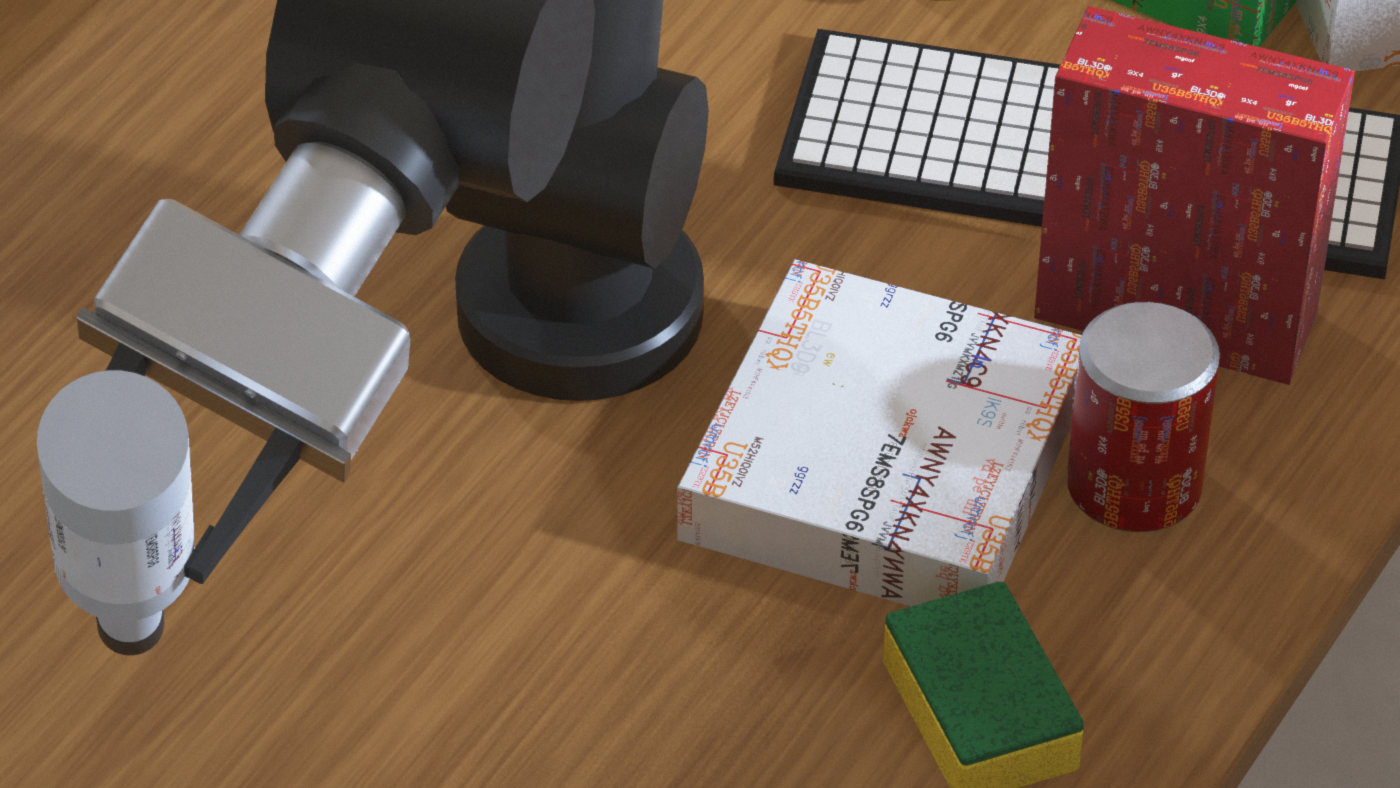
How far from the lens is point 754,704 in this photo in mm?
2204

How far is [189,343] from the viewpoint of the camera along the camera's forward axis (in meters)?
1.80

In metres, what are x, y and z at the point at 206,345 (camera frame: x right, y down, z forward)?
(-0.210, -0.021, 1.799)

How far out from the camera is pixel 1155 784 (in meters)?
2.17

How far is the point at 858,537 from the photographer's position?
2227 mm

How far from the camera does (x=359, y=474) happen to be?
2316mm

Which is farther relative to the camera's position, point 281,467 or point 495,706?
point 495,706

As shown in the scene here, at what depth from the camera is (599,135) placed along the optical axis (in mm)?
2249

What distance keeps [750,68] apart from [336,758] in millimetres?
575

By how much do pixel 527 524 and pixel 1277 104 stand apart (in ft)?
1.51

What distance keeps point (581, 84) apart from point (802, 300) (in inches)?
17.82

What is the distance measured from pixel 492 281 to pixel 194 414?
0.18 m

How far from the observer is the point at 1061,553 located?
2.28 meters

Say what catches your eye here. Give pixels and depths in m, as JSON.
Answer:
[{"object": "box", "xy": [881, 439], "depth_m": 2.275}]

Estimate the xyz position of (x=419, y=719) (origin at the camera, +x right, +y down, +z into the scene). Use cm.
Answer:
(-14.6, 16.9, 219.6)

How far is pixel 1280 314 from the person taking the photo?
7.639ft
